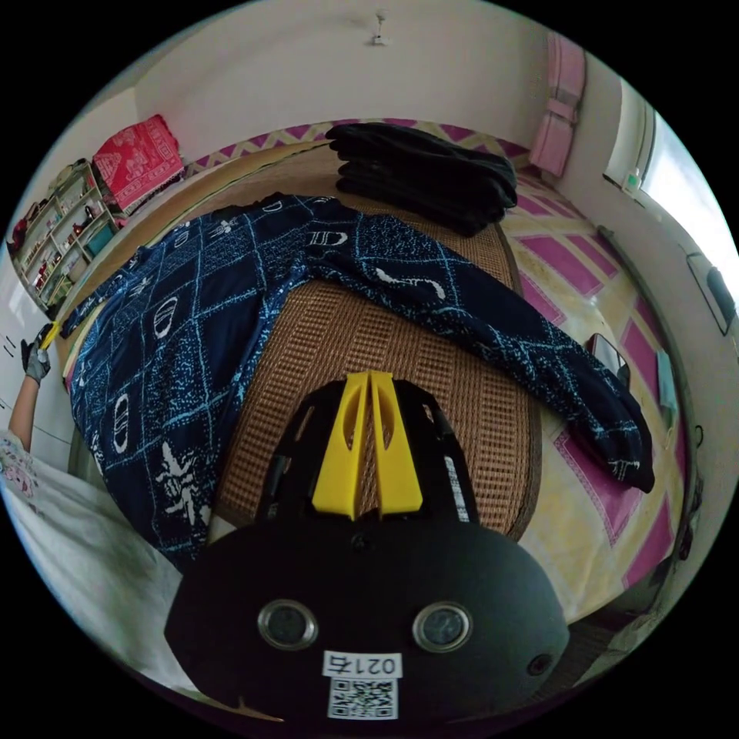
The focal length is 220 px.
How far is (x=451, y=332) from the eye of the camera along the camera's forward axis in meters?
0.268

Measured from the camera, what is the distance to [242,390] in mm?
242

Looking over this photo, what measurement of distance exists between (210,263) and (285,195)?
13.49 inches

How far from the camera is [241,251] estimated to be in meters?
0.377

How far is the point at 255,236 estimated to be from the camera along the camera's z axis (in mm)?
397

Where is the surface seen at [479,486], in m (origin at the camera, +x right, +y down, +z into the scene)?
(0.115, 0.116, 0.195)

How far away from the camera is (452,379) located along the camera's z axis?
0.254 metres

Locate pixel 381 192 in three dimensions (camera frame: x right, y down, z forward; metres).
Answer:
(0.028, -0.487, 0.455)

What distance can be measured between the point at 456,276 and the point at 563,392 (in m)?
0.240

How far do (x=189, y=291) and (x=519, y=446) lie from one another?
60.3 centimetres

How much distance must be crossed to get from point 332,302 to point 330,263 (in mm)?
72

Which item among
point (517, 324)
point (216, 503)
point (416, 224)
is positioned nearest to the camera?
point (216, 503)

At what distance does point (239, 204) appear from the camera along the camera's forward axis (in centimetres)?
55.2

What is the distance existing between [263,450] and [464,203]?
0.562m

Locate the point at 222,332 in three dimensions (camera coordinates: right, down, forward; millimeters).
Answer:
(-221, -65, 278)

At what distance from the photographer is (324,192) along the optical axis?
53.0 cm

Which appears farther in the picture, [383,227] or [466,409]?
[383,227]

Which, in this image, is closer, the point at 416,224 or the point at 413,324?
the point at 413,324

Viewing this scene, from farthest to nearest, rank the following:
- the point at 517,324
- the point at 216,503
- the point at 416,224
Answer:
1. the point at 416,224
2. the point at 517,324
3. the point at 216,503

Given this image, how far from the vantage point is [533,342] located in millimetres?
272

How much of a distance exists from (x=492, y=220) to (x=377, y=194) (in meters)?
0.316

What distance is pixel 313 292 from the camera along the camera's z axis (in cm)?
33.3

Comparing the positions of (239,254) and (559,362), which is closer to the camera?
(559,362)
